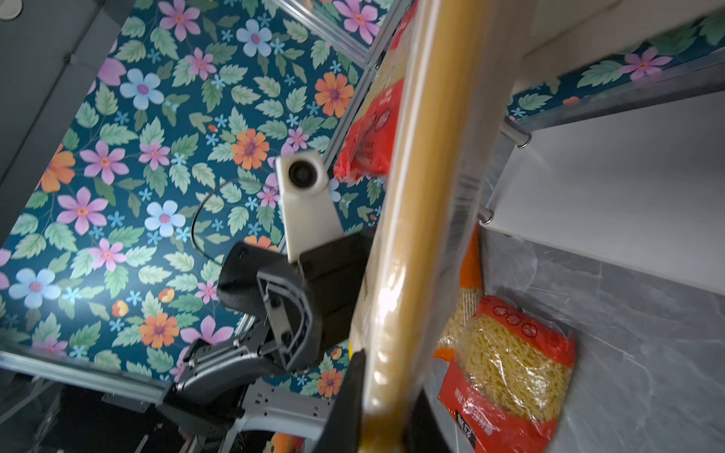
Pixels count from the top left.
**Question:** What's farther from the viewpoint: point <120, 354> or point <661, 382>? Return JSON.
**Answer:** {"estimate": "point <120, 354>"}

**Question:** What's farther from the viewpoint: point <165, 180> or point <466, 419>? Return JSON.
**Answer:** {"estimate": "point <165, 180>"}

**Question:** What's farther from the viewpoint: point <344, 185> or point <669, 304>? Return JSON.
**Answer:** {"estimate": "point <344, 185>"}

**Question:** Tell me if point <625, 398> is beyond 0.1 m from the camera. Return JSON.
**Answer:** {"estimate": true}

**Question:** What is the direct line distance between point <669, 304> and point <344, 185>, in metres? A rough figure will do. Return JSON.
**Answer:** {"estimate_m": 0.69}

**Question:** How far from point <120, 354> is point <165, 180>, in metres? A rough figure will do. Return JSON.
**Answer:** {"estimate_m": 0.43}

